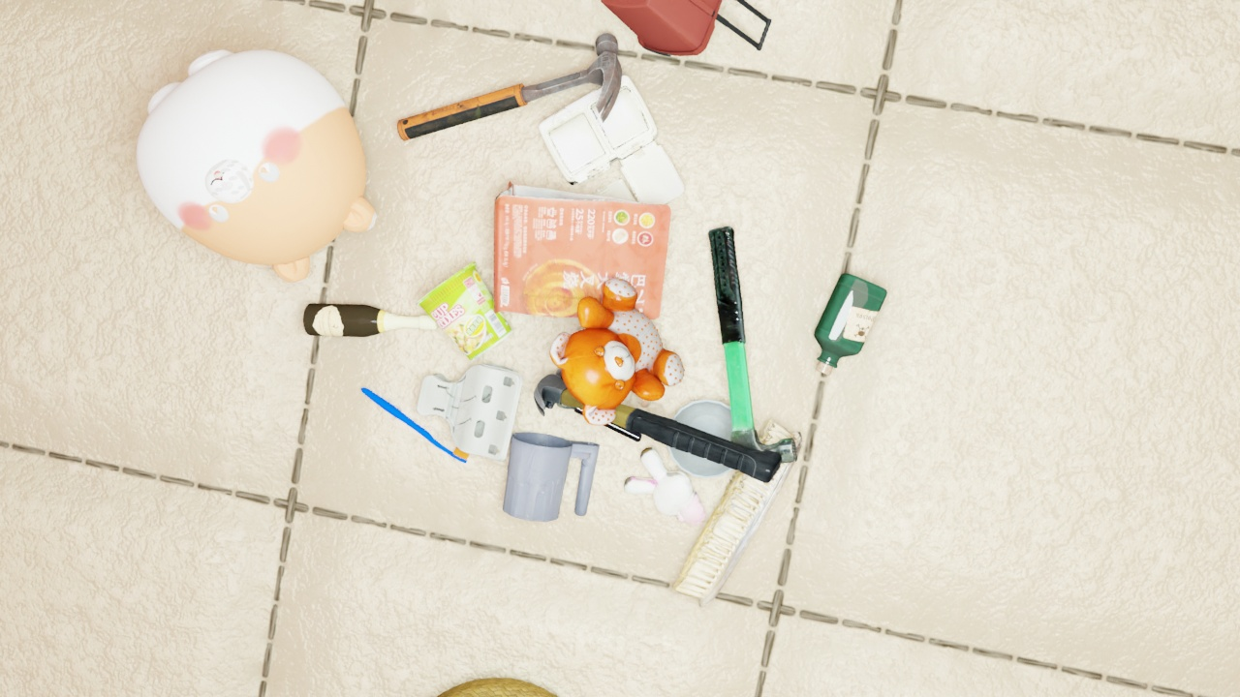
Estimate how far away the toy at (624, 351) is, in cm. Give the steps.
Edges: (586, 296), (655, 400)
True size parallel to the image plane ≈ 15.7 cm
Size in pixels = √((655 - 586)² + (400 - 296)²) = 125 px
Focal length ≈ 890 px
Distance from the camera = focal length × true size / size in pixels = 890 × 15.7 / 125 = 111.8 cm
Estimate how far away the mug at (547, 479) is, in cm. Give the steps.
Edges: (506, 477), (593, 477)
True size parallel to the image plane ≈ 11.9 cm
Size in pixels = 593 - 506 = 87 px
Distance from the camera = focal length × true size / size in pixels = 890 × 11.9 / 87 = 121.7 cm
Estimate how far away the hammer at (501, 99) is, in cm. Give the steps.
Edges: (398, 136), (617, 44)
True size parallel to the image plane ≈ 31.5 cm
Size in pixels = √((617 - 398)² + (136 - 44)²) = 238 px
Distance from the camera = focal length × true size / size in pixels = 890 × 31.5 / 238 = 117.8 cm
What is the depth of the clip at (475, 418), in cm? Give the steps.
Edges: (416, 410), (517, 410)
True size parallel to the image plane ≈ 13.9 cm
Size in pixels = 517 - 416 = 101 px
Distance from the camera = focal length × true size / size in pixels = 890 × 13.9 / 101 = 122.5 cm
